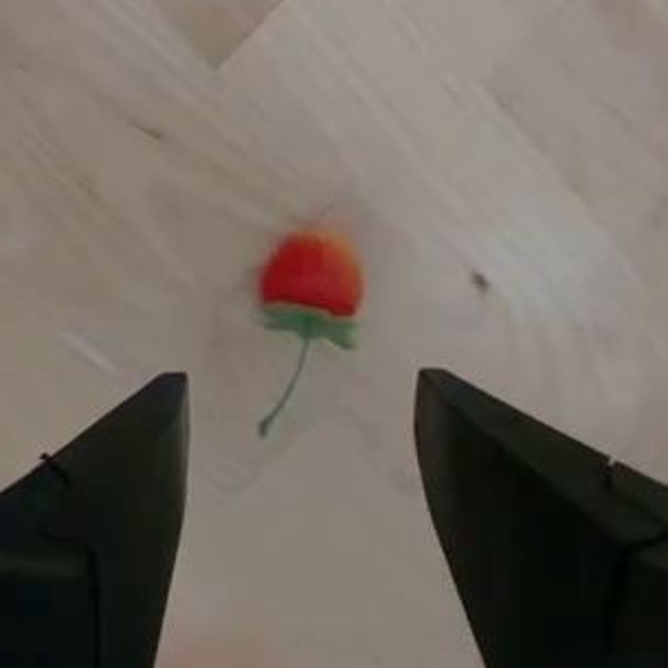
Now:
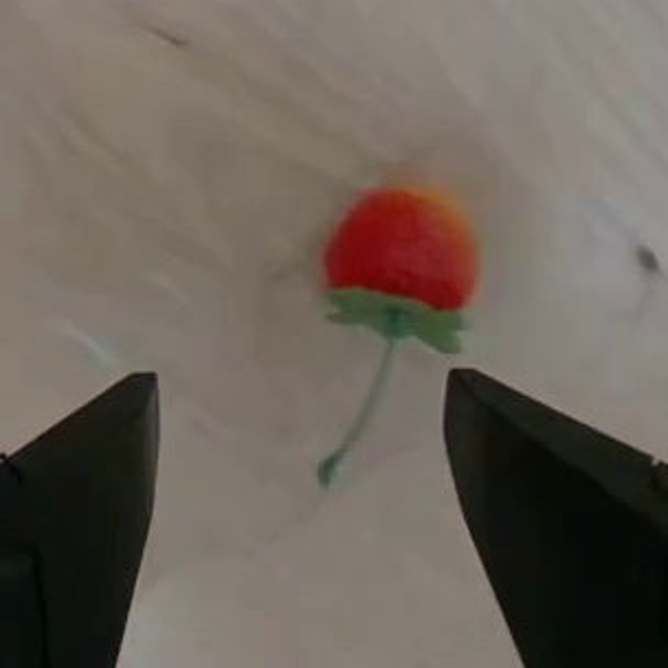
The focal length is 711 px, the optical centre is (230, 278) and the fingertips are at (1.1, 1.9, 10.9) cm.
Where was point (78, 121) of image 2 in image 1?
[82, 188]
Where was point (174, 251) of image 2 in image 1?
[150, 279]
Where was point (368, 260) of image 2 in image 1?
[289, 283]
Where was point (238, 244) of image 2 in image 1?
[196, 273]
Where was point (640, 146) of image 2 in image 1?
[470, 204]
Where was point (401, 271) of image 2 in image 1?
[312, 290]
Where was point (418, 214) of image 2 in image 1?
[324, 250]
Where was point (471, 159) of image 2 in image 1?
[358, 213]
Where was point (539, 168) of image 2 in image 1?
[405, 219]
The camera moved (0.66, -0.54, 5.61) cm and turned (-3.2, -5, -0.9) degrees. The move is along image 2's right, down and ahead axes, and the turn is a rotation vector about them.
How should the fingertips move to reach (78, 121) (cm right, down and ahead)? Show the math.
Same point in image 1: (82, 188)
Lens distortion: small
With the camera's turn undone = (82, 188) rotated by (3.2, 5, 0.9) degrees = (146, 147)
Parallax in x = 146 - 78 = 68 px
Pixels from centre = 146 - 230 = -84 px
Depth = (focal length * move right - pixels from centre * move ahead) / parallax = (711 * 0.66 - (-84) * 5.61) / 68 = (469.26 - (-471.24)) / 68 = 940.5 / 68 = 13.8 cm
Right of the camera = (x - centre x) * depth / focal length = (78 - 230) * 13.8 / 711 = -3.0 cm
Down from the camera = (y - centre y) * depth / focal length = (121 - 278) * 13.8 / 711 = -3.0 cm
From the fingertips = (right, down, depth) - fingertips = (-3.0, -3.0, 13.8) - (1.1, 1.9, 10.9) = (-4.1, -4.9, 2.9) cm
Between the fingers? no
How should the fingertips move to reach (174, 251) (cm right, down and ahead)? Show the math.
Same point in image 1: (150, 279)
Lens distortion: small
With the camera's turn undone = (150, 279) rotated by (3.2, 5, 0.9) degrees = (213, 239)
Parallax in x = 213 - 174 = 39 px
Pixels from centre = 213 - 230 = -17 px
Depth = (focal length * move right - pixels from centre * move ahead) / parallax = (711 * 0.66 - (-17) * 5.61) / 39 = (469.26 - (-95.37)) / 39 = 564.63 / 39 = 14.5 cm
Right of the camera = (x - centre x) * depth / focal length = (174 - 230) * 14.5 / 711 = -1.1 cm
Down from the camera = (y - centre y) * depth / focal length = (251 - 278) * 14.5 / 711 = -0.6 cm
From the fingertips = (right, down, depth) - fingertips = (-1.1, -0.6, 14.5) - (1.1, 1.9, 10.9) = (-2.2, -2.5, 3.6) cm
Between the fingers? no
